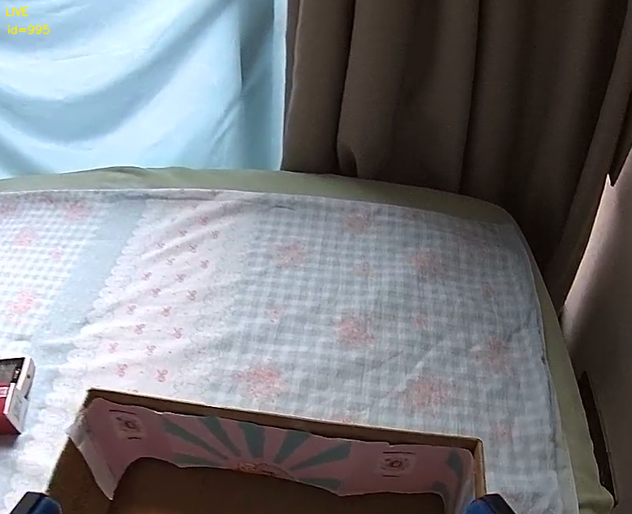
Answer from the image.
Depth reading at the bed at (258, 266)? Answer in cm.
61.2 cm.
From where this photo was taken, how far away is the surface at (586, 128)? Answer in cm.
66.0 cm.
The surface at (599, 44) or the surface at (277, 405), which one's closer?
The surface at (277, 405).
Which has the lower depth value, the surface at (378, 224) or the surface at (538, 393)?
The surface at (538, 393).
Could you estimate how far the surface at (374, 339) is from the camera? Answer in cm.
52.1 cm.
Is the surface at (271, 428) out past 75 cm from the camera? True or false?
False.
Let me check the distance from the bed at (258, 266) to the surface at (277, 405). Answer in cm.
21.3 cm.
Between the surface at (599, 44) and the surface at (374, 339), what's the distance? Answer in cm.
57.4 cm.
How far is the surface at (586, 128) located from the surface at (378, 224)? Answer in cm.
38.9 cm.
